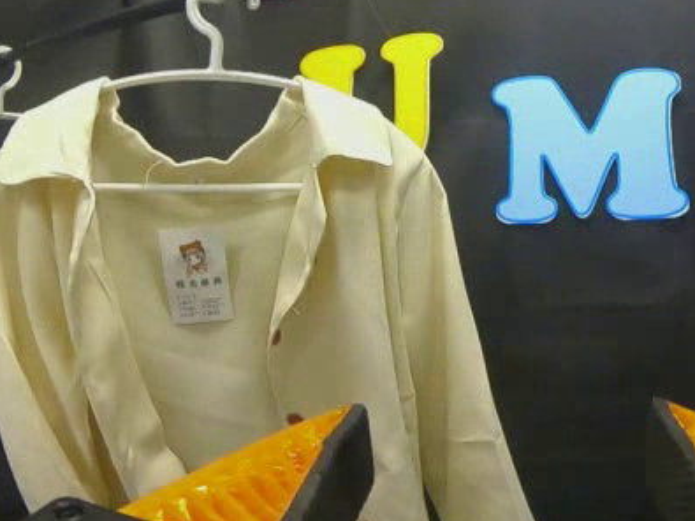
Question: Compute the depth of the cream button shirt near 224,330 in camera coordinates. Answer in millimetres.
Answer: approx. 467 millimetres

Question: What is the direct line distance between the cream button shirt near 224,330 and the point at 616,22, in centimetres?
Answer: approx. 88.4 centimetres

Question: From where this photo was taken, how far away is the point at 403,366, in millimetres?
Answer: approx. 486 millimetres

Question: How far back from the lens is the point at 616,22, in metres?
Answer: approx. 0.845 metres

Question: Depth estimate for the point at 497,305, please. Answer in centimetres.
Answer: approx. 101.1 centimetres

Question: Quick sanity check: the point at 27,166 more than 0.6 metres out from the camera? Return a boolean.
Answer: false

